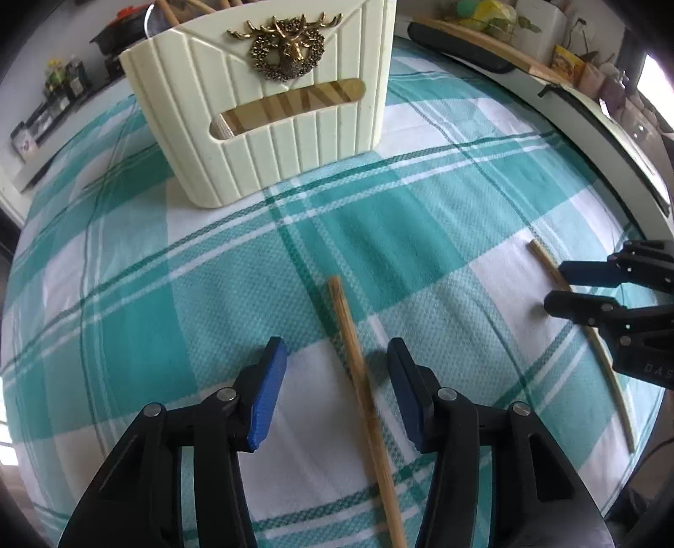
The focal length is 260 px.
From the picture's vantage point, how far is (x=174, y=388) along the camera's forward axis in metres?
0.111

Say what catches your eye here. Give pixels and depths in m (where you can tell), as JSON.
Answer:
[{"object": "wooden board", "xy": [484, 42]}, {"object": "cream utensil basket", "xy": [269, 126], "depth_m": 0.129}]

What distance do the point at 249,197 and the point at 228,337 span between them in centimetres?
9.5

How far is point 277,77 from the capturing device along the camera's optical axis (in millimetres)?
102

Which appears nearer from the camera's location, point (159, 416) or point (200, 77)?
point (159, 416)

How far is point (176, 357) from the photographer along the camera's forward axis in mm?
119

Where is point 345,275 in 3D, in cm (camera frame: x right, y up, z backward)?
(0.5, 0.2, -13.9)

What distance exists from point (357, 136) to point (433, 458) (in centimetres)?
20.3

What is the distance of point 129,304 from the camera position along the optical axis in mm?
131

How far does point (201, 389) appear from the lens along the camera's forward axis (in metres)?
0.112

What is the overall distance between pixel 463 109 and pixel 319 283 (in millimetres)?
270

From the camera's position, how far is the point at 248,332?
125 mm

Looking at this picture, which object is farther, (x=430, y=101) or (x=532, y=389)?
(x=430, y=101)

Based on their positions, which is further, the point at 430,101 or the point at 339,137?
the point at 430,101

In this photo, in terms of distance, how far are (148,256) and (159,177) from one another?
0.290ft

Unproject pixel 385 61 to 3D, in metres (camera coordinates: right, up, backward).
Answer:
(0.032, 0.137, -0.120)

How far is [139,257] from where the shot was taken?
5.76 inches

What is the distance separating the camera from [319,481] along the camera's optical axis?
0.306 ft
